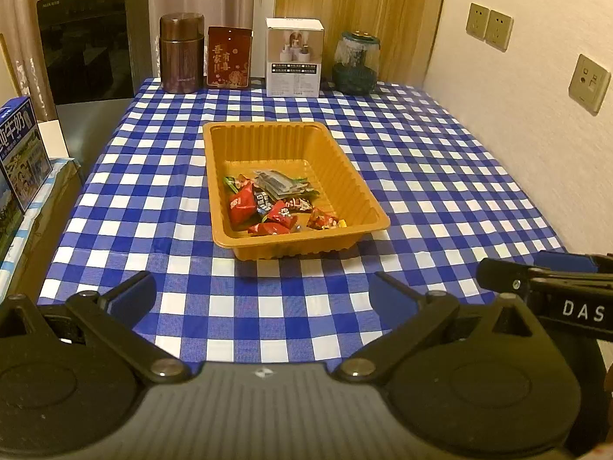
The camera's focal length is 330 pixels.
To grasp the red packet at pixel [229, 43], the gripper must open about 10.4 centimeters.
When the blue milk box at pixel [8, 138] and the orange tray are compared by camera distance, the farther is the blue milk box.
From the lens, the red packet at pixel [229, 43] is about 71.9 centimeters away.
